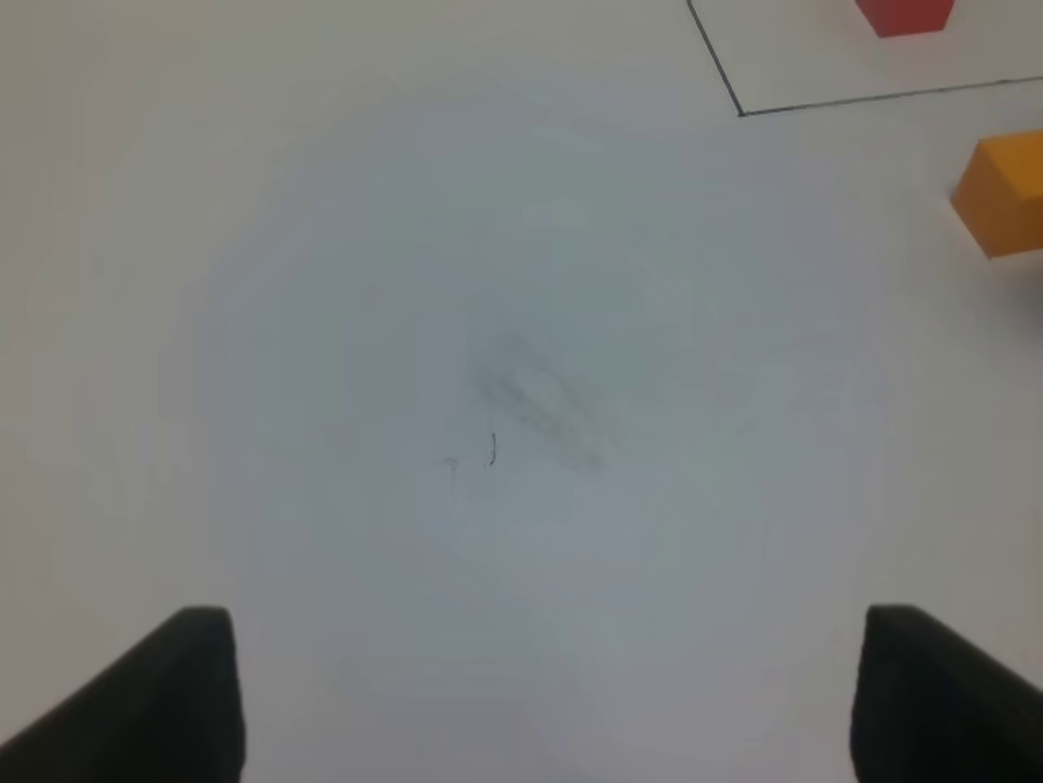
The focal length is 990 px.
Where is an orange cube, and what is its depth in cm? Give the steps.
Location: (1001, 193)
Endpoints: (997, 136), (997, 256)
Span in the image = 256 - 136 = 120 px
Physical span ≈ 5.5 cm
Distance from the camera = focal length · physical span / span in the image = 990 · 5.5 / 120 = 45.4 cm
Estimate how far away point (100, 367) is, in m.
0.428
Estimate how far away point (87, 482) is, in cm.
39.7
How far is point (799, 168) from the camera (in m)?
0.503
